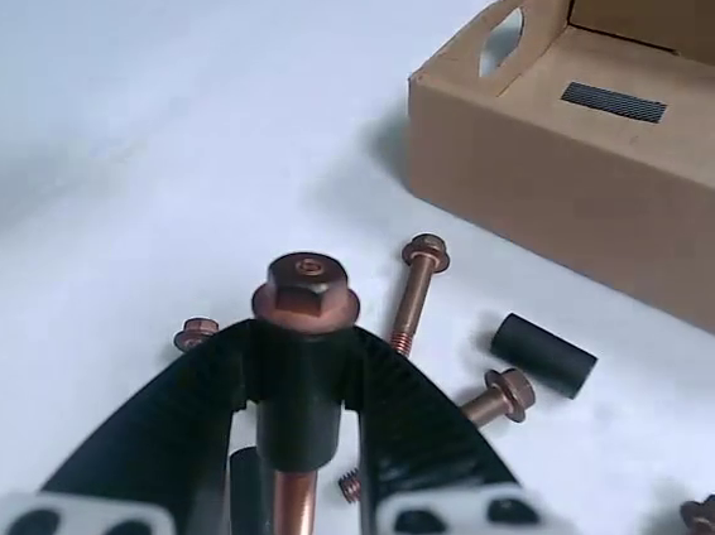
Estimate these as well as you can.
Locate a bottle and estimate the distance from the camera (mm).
I can't find the bottle in this picture.

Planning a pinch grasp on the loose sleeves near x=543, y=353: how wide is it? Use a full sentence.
The breadth of the loose sleeves near x=543, y=353 is about 16 millimeters.

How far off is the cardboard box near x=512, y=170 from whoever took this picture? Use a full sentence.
The estimated depth of the cardboard box near x=512, y=170 from the camera is 227 millimeters.

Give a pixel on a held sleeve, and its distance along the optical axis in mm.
x=297, y=404, 118 millimeters

